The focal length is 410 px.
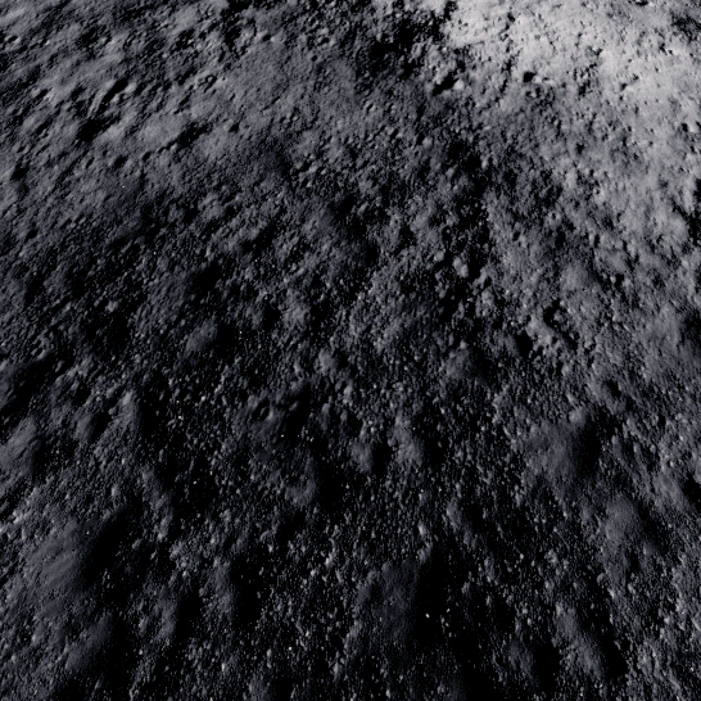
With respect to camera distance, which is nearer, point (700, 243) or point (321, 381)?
point (321, 381)

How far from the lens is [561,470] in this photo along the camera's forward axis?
7756 millimetres

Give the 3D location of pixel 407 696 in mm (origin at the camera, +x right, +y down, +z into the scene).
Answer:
(890, 5304, 6342)

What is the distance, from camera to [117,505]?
8006 millimetres

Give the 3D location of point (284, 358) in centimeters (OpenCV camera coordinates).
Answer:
(-145, 18, 922)

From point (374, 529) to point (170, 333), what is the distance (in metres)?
6.24

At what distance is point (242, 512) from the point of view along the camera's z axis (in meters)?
7.78

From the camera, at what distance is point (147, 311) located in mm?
9936

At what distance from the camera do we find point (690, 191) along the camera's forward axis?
12.0 meters

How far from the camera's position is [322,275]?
10236 mm

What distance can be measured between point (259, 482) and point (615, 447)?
276 inches

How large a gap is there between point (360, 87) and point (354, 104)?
1025 millimetres

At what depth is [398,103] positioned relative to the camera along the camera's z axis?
540 inches

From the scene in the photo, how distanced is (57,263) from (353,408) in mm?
8443

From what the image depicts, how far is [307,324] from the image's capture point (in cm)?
961

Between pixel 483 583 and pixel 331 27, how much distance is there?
19237 millimetres

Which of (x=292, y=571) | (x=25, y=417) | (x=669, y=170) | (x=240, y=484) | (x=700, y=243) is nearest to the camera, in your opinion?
(x=292, y=571)

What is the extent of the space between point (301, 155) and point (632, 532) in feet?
40.3

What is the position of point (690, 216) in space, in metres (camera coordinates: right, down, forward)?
(9.81, -3.88, 11.36)

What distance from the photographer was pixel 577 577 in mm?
6898

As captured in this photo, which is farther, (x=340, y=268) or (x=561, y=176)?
(x=561, y=176)

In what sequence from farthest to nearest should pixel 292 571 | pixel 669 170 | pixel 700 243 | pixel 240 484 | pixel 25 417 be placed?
pixel 669 170 → pixel 700 243 → pixel 25 417 → pixel 240 484 → pixel 292 571

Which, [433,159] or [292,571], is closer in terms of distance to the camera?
[292,571]
